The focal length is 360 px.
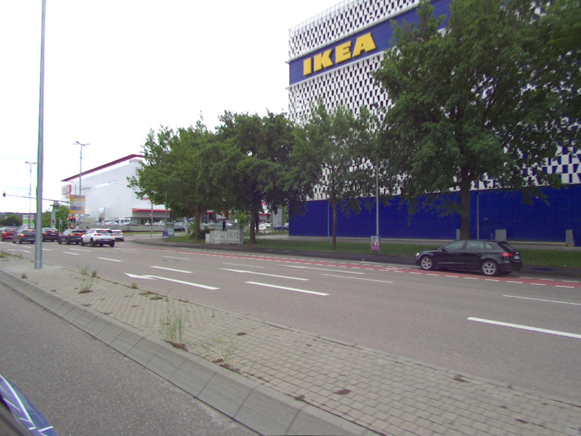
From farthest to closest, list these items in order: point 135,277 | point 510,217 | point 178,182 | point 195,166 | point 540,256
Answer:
point 178,182 > point 195,166 > point 510,217 > point 540,256 > point 135,277

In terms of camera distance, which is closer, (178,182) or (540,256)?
(540,256)

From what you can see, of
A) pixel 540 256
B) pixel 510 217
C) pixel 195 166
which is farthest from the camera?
pixel 195 166

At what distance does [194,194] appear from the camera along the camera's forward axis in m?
40.3

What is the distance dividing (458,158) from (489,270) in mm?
5953

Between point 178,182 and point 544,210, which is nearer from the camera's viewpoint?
point 544,210

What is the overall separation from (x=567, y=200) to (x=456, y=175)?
60.1 feet

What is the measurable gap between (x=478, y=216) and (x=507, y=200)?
744 centimetres

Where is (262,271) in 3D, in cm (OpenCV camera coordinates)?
(-107, 200, 1385)

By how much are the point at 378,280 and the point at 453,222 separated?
2724 cm

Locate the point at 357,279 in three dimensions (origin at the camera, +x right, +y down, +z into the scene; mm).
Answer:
(2225, 1977, 11987)

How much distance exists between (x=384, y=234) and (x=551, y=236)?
15.8m

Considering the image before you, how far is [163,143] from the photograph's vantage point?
3928 cm

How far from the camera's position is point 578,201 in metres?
28.4

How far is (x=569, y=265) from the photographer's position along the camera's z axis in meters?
17.3

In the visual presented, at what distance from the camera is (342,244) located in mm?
33236

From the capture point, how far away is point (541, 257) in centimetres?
1303

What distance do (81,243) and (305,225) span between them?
26169 millimetres

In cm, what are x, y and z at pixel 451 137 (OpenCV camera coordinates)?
(794, -387, 1762)

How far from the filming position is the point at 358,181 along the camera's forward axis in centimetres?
2745

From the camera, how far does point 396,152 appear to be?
20806mm

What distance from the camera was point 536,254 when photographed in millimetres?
12722

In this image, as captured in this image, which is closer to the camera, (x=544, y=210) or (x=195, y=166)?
(x=544, y=210)
